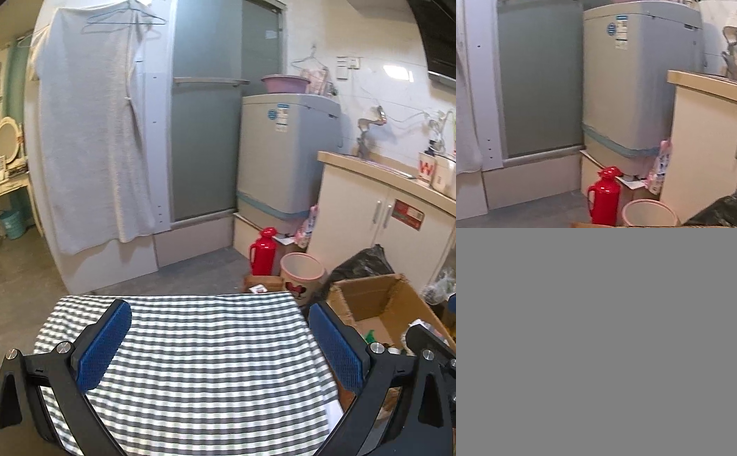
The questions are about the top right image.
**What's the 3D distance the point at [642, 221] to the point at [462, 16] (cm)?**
Straight line: 122.3 centimeters.

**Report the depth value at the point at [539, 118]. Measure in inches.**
It's about 54.0 inches away.

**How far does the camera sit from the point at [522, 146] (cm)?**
Looks like 135.7 centimeters.

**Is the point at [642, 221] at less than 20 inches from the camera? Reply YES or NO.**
NO

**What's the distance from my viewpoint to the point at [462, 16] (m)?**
Estimated at 1.029 meters.

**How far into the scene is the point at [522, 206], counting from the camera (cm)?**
The camera is 136.3 centimeters from the point at [522, 206].

